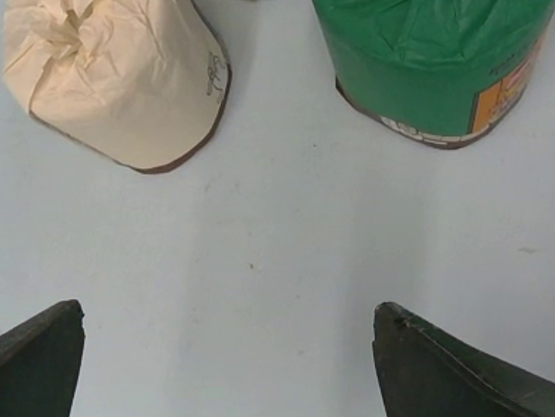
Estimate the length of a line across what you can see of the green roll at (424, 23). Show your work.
True span ≈ 9.5 cm
Edge pixels: (321, 23), (547, 23)
Apparent span = 547 - 321 = 226 px
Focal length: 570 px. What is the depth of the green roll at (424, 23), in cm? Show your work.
Depth = focal length × true span / apparent span = 570 × 9.5 / 226 = 24.0 cm
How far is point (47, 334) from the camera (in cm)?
12.1
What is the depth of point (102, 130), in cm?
32.4
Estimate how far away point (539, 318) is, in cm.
30.6
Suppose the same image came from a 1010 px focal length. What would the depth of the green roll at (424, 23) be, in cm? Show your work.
Depth = focal length × true span / apparent span = 1010 × 9.5 / 226 = 42.5 cm
